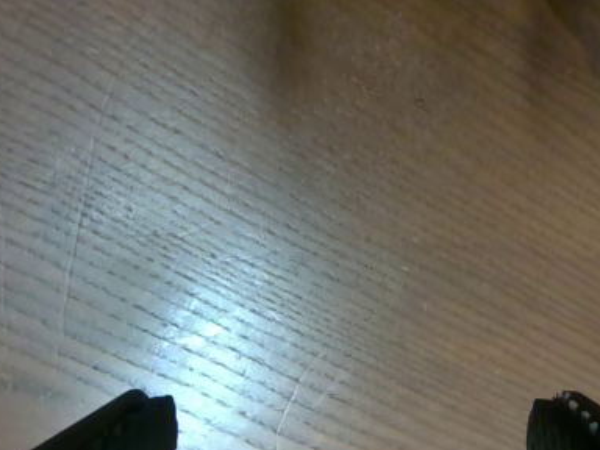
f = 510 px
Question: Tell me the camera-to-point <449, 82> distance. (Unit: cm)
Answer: 15.0 cm.

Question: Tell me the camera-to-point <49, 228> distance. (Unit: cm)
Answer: 16.7 cm.

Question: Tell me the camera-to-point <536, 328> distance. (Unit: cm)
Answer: 17.9 cm.

